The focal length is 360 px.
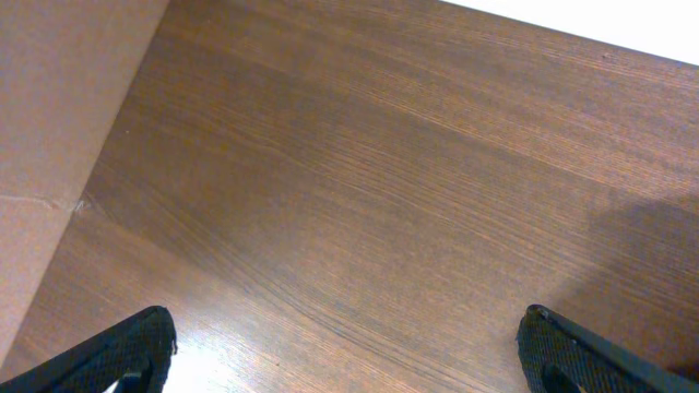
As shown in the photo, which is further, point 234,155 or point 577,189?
point 234,155

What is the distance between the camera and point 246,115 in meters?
0.467

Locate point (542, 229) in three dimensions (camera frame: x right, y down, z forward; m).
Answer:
(0.204, 0.034, 0.376)

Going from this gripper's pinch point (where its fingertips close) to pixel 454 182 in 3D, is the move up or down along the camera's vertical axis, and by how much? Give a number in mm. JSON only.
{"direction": "up", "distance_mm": 51}

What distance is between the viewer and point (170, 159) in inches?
19.00

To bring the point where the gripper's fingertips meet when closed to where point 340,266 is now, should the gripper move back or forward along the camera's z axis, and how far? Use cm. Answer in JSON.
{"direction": "forward", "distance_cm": 32.0}

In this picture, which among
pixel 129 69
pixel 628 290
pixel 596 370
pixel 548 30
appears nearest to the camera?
pixel 596 370

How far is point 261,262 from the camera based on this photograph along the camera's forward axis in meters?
0.436

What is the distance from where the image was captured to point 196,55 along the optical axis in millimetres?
497

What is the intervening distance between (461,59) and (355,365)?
1.226 ft

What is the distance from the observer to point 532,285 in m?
0.371

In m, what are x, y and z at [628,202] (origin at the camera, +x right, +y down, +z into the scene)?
(0.287, 0.005, 0.362)

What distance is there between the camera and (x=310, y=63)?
0.458m

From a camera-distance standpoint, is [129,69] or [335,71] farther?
[129,69]

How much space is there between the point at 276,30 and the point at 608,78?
403 millimetres

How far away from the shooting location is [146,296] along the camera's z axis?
463 mm

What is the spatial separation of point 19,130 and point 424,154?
47.8cm

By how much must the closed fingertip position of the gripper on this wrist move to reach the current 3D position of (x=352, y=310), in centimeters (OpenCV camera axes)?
(0.3, 9.5, 31.0)

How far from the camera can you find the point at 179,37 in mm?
506

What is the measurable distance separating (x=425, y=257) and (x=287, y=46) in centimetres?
32.3

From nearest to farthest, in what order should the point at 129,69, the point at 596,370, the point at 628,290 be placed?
the point at 596,370, the point at 628,290, the point at 129,69

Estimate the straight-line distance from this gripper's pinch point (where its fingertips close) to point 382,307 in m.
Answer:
0.319

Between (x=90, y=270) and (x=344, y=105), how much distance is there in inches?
16.42

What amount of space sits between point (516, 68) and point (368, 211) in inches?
9.27

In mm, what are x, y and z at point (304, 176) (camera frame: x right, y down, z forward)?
(-57, -27, 439)

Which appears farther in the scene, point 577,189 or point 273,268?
point 273,268

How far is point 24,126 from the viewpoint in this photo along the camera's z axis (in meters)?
0.419
